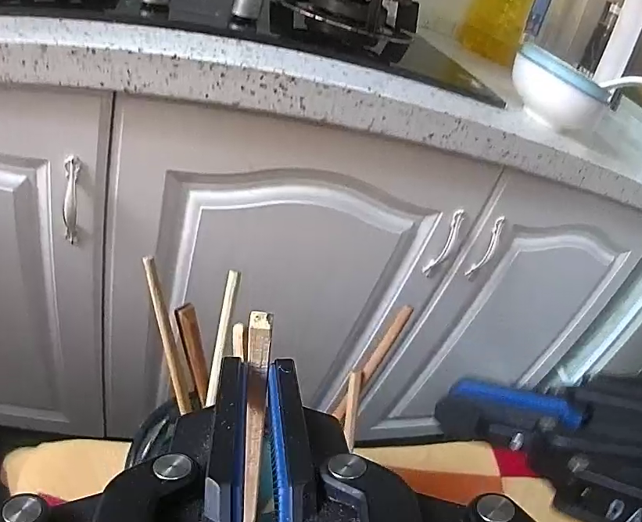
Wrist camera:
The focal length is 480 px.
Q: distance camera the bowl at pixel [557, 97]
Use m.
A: 0.528
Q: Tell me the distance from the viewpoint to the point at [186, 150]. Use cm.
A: 44.5
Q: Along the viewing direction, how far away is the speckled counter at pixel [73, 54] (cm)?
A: 33.2
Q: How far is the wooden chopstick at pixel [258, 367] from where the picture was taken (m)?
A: 0.121
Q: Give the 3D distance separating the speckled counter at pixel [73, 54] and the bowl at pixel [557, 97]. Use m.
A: 0.538
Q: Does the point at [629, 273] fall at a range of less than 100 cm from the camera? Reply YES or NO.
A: YES
